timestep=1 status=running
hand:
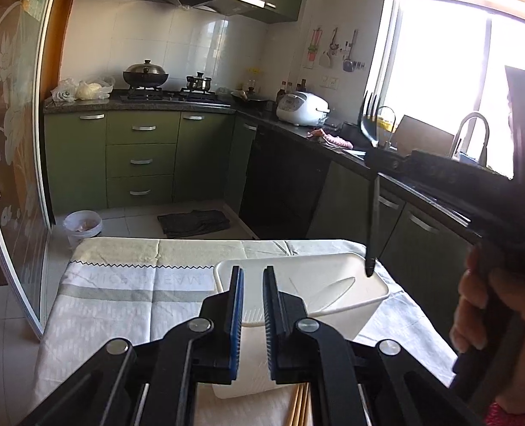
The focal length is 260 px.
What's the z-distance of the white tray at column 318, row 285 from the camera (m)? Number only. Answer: 0.203
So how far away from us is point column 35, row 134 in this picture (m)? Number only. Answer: 0.950
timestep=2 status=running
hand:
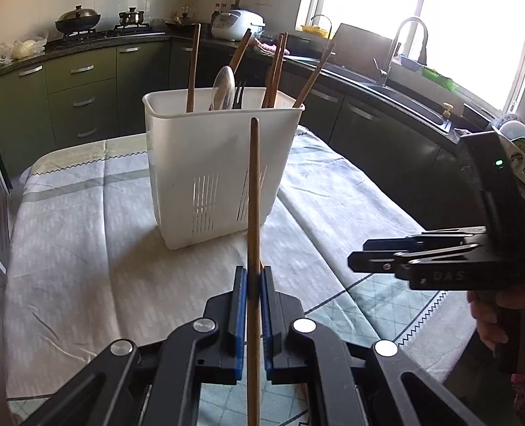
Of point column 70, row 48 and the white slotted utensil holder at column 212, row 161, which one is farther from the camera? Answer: point column 70, row 48
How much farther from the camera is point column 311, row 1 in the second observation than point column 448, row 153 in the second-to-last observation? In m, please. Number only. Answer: 0.241
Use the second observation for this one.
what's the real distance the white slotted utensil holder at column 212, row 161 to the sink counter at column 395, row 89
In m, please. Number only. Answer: 1.351
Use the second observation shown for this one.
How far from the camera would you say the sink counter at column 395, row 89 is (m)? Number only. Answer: 1.159
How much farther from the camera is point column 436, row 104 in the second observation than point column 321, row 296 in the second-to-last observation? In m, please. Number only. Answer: 0.864
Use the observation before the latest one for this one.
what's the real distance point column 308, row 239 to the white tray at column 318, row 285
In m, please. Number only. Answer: 1.114
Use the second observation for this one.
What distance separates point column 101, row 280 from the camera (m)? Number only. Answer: 0.227
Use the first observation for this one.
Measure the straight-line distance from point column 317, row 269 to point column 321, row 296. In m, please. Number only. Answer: 0.030
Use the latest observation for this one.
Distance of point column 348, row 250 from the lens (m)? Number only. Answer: 0.329
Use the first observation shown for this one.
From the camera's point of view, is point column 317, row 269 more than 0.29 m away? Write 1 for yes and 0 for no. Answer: 0
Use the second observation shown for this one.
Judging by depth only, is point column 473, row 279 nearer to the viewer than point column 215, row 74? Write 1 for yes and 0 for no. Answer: 1
